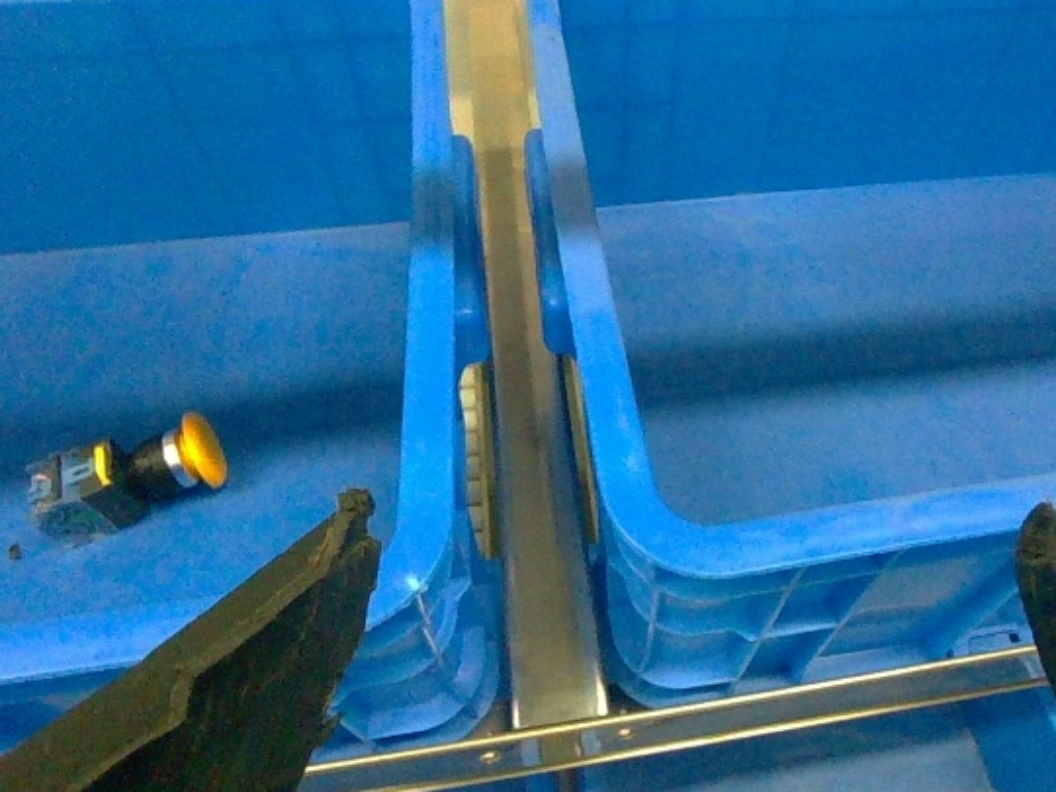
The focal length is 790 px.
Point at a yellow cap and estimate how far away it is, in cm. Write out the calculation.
Location: (202, 452)
Edges: (186, 415), (215, 488)
Apparent size = sqrt((215 - 186)**2 + (488 - 415)**2) = 79 px
Physical size ~ 3.7 cm
Distance = focal length * physical size / apparent size = 790 * 3.7 / 79 = 37.0 cm
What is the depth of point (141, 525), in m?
0.370
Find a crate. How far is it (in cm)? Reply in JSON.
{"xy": [888, 218], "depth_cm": 51.5}
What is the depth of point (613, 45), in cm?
41.1
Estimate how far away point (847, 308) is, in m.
0.472
